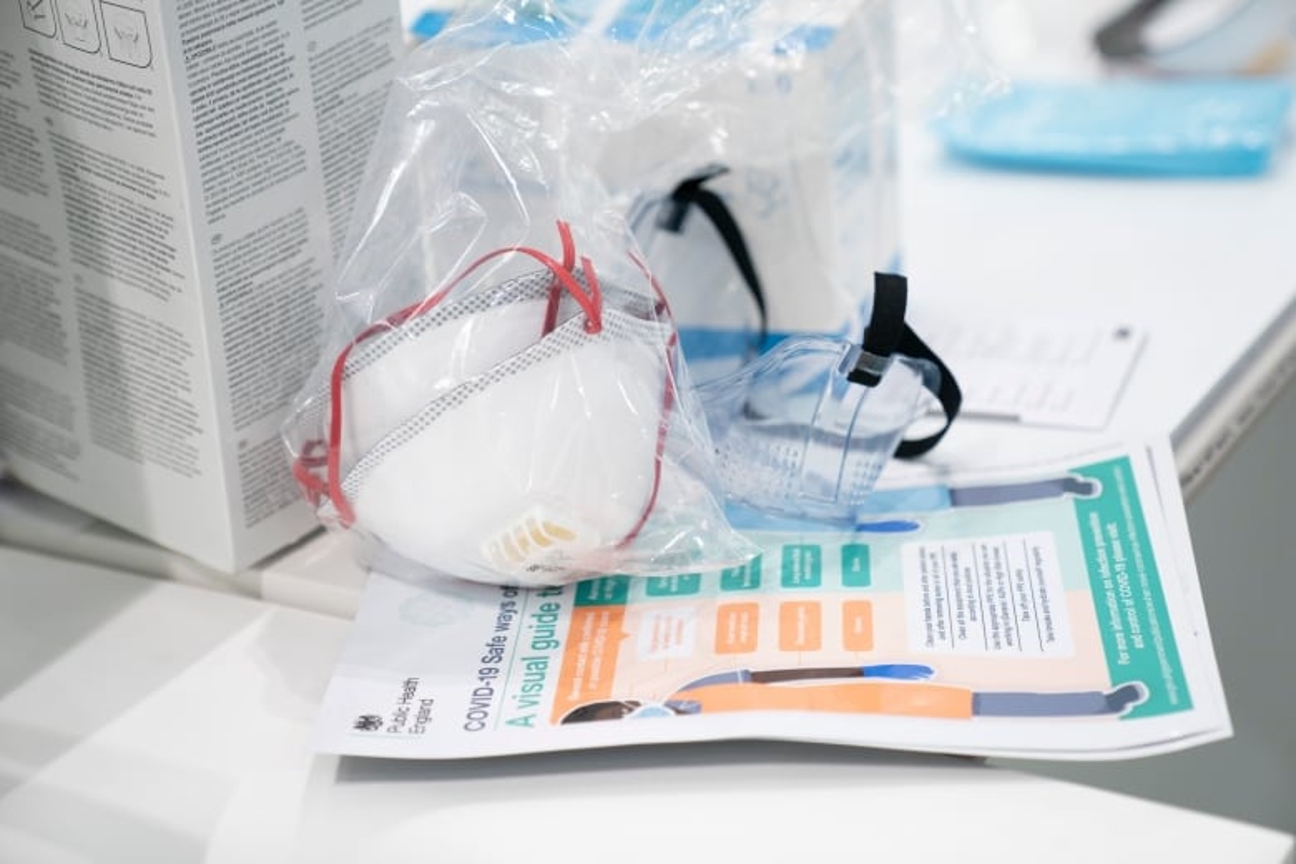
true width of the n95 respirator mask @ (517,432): 12.6 cm.
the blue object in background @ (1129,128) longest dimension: 17.6 cm.
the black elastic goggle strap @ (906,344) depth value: 82.5 cm.
